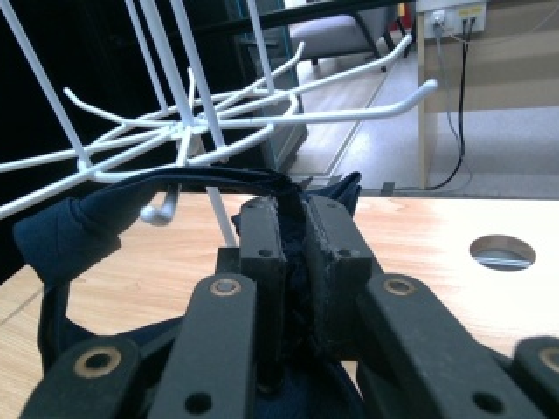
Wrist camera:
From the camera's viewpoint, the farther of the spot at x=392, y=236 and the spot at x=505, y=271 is the spot at x=392, y=236.
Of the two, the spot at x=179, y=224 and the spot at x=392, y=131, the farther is the spot at x=392, y=131.
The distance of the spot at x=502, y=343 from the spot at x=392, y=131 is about 195.9 cm.
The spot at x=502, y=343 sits 27.3 cm from the camera.
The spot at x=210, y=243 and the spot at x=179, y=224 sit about 7.4 cm from each other.
